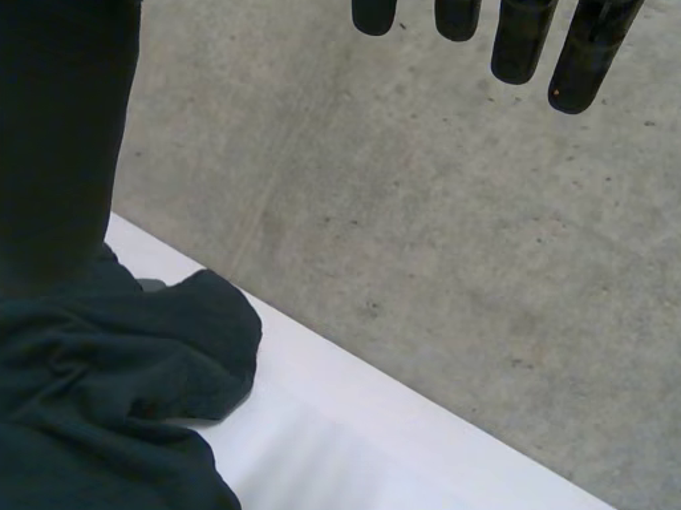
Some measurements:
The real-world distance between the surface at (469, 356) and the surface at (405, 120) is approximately 32.8 cm.
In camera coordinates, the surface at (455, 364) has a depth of 71.9 cm.
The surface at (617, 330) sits 65.4 cm from the camera.
